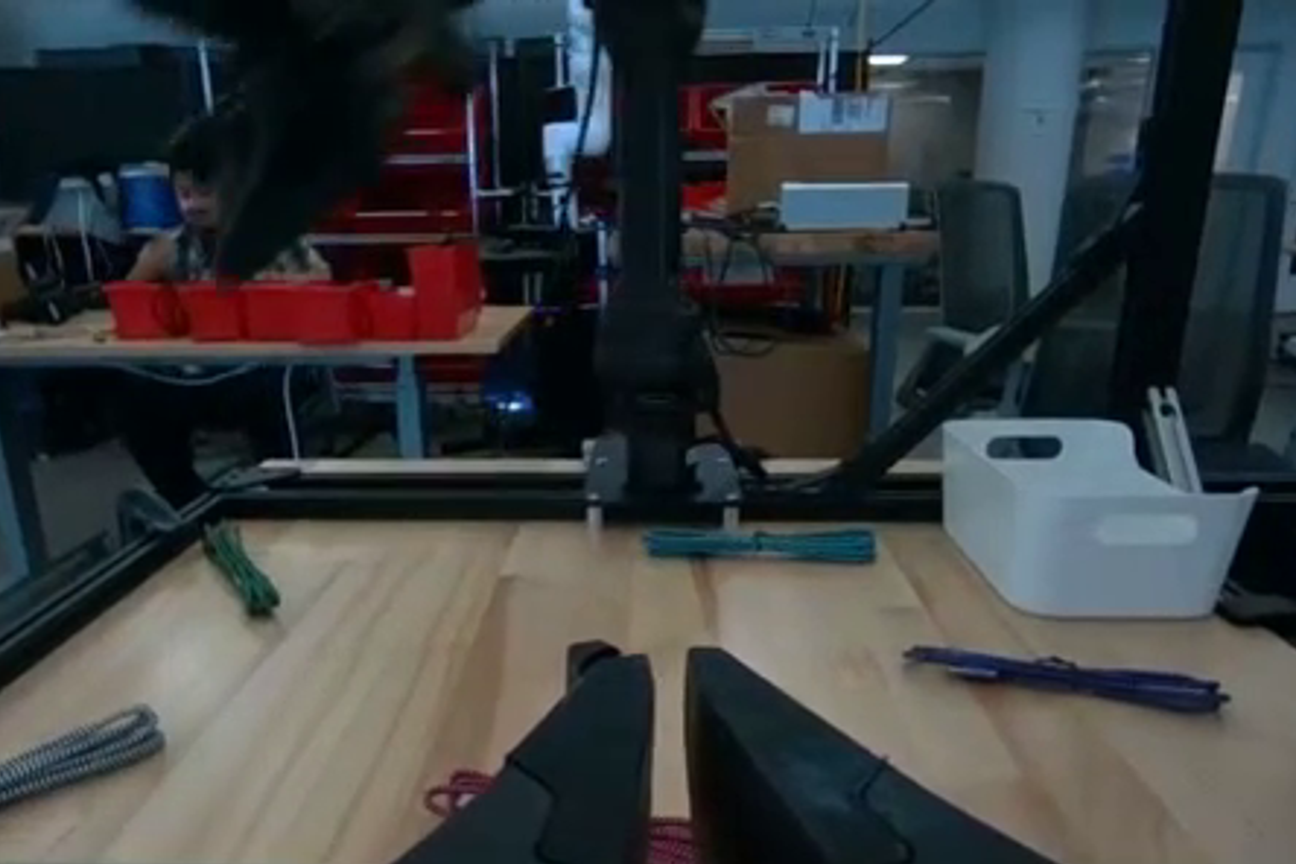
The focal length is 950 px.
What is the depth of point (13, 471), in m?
2.682
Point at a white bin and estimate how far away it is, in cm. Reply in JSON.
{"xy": [1087, 538], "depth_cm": 53.6}
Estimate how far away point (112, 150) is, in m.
4.450
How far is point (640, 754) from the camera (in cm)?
7.8
